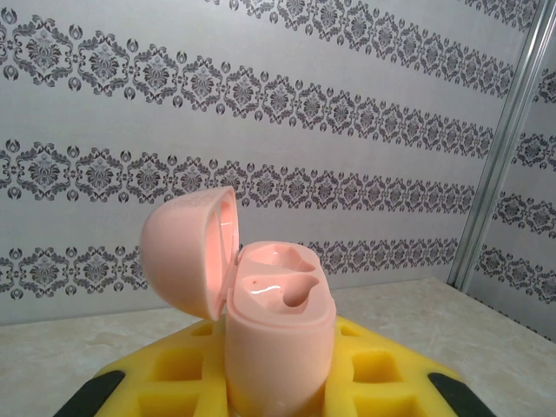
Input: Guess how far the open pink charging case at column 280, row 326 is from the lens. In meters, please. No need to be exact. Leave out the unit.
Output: 0.06
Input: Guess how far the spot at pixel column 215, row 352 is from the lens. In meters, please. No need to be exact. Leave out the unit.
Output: 0.07
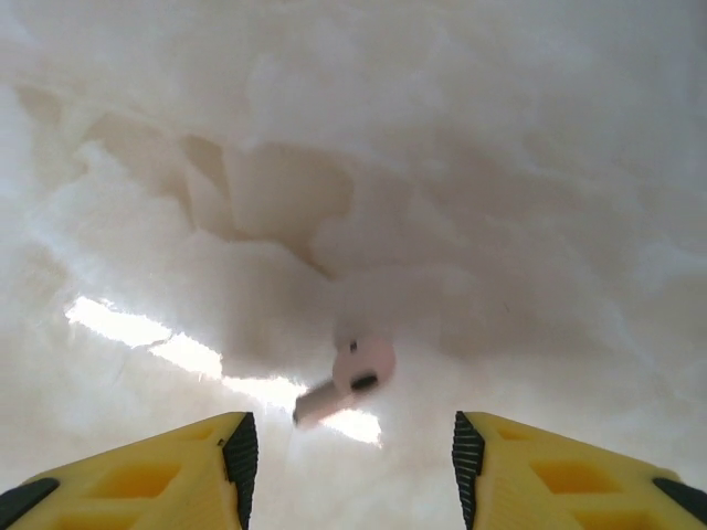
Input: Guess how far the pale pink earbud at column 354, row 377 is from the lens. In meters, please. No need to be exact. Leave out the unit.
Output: 0.11
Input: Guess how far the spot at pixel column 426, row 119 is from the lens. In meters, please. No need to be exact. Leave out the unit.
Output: 0.10
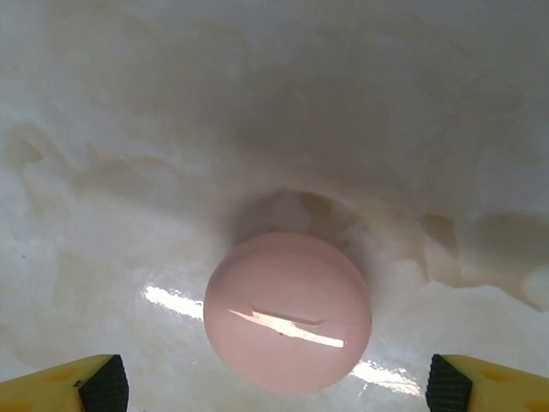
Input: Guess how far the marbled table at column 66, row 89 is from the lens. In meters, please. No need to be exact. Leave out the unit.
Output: 0.13
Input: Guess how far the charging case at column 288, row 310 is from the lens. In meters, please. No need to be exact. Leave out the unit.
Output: 0.11
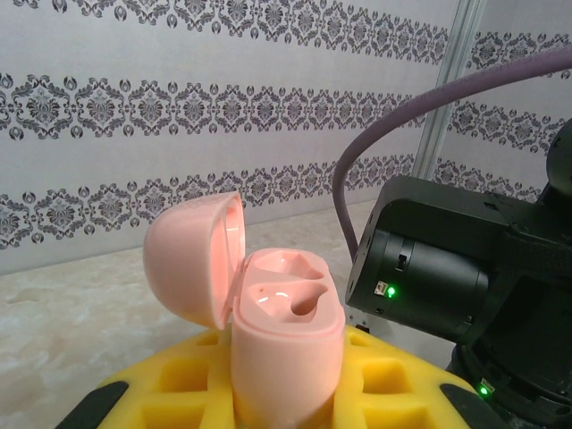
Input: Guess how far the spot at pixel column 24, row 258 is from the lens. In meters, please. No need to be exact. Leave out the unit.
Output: 0.45
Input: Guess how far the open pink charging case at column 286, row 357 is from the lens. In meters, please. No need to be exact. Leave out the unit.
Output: 0.06
